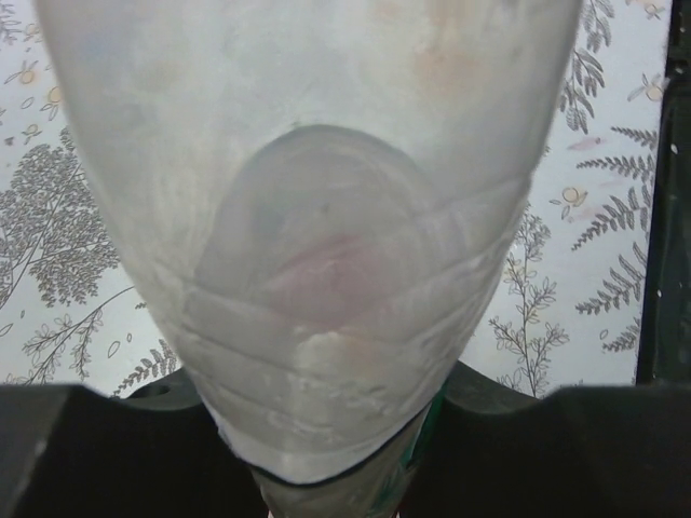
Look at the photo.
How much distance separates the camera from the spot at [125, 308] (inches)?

8.2 in

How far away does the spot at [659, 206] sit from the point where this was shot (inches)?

8.0 in

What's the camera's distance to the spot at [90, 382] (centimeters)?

20.2 cm

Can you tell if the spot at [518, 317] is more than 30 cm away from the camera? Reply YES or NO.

NO

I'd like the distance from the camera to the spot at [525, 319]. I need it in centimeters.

19.4 cm

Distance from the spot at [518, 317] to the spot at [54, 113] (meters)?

0.272 m

